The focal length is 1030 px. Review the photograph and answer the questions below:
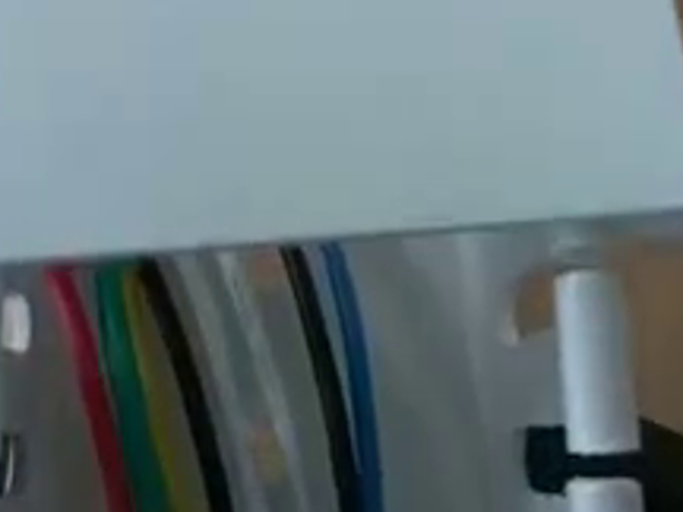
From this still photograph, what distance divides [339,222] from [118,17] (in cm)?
2.5

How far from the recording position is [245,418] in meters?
0.122

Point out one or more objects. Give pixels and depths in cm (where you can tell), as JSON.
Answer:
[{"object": "slotted channel", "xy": [577, 453], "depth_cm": 8.7}, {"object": "cables", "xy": [213, 491]}]

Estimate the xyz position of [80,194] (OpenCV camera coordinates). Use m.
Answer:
(-0.020, -0.005, 0.077)

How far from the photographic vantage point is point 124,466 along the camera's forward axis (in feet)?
0.379

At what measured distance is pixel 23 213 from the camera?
7.6 centimetres

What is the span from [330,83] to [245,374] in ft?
0.162

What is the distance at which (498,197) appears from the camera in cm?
8.1

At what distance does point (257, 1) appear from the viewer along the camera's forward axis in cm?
8.4

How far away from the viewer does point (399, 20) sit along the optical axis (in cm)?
8.5

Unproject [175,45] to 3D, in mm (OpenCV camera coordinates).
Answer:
(-14, -17, 82)

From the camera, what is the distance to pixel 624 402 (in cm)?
8.7

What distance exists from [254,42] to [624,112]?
0.029 metres

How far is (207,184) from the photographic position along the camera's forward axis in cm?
7.9

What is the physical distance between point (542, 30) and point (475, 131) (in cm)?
1.1
